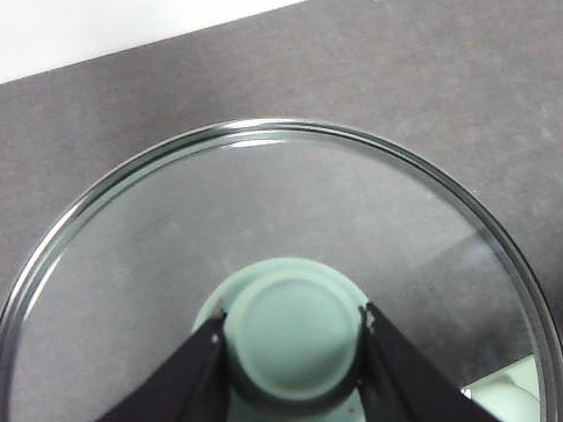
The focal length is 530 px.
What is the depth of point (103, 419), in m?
0.078
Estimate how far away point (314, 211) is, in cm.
41.6
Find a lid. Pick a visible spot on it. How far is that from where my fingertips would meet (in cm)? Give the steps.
Where the fingertips would meet: at (298, 324), depth ~ 12.3 cm
Lid: at (175, 238), depth ~ 39.8 cm
Forward = object depth - fingertip depth = 39.8 - 12.3 = 27.5 cm
Right of the fingertips ~ -9.0 cm
Down from the fingertips ~ 0.1 cm
Total distance = sqrt(forward**2 + right**2 + down**2) = sqrt(27.5**2 + (-9.0)**2 + 0.1**2) = 28.9 cm
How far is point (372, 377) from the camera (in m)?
0.102
